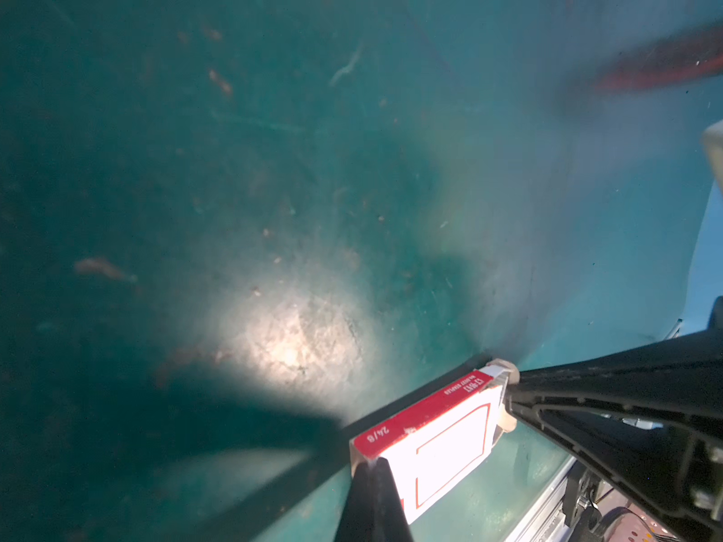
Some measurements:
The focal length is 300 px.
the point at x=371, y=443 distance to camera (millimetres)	95
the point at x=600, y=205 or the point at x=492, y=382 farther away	point at x=600, y=205
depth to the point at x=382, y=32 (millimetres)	78
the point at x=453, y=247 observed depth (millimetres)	110
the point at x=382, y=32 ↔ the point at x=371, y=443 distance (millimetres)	108
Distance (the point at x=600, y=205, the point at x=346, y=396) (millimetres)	186
